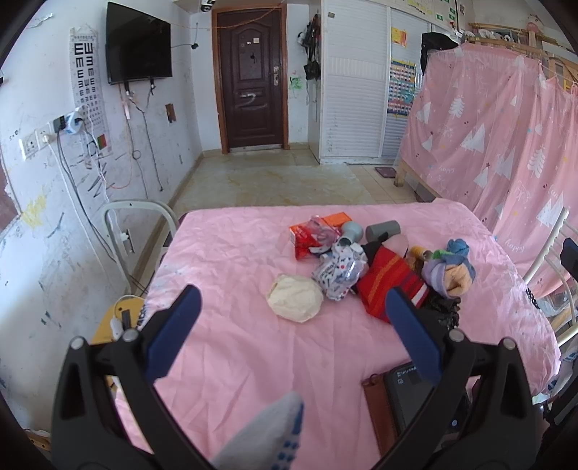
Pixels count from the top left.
How far is the pink-covered table at column 235, row 336 to the red-orange packet at column 313, row 233? A rough figure will do. Don't use digits. -> Six inches.
How far is the white chair at column 138, row 205 to the white printed wrapper at column 338, row 271? A rough figure will do. Don't use digits. -> Twenty inches.
How far is the cream crumpled wad at column 294, row 297 to pixel column 456, row 90? A rough figure will do. Don't use digits. -> Seventy-six inches.
How far is the black phone at column 412, row 401 to pixel column 205, row 166? A rough figure will do. Don't use digits. -> One hundred ten inches.
How far is pixel column 362, row 85 to pixel column 237, row 104? A rough figure will do. Don't use digits. -> Sixty-one inches.
How far is pixel column 228, row 264 to pixel column 288, row 191? A rough figure will do. Don't use digits. -> Sixty-nine inches.
Which sits in front relative to the camera, the black phone at column 412, row 401 or pixel column 288, row 191? -> The black phone at column 412, row 401.
Depth check: is the cream crumpled wad at column 294, row 297 in front of pixel column 205, row 166 from the camera's point of view? Reply YES or NO. -> YES.
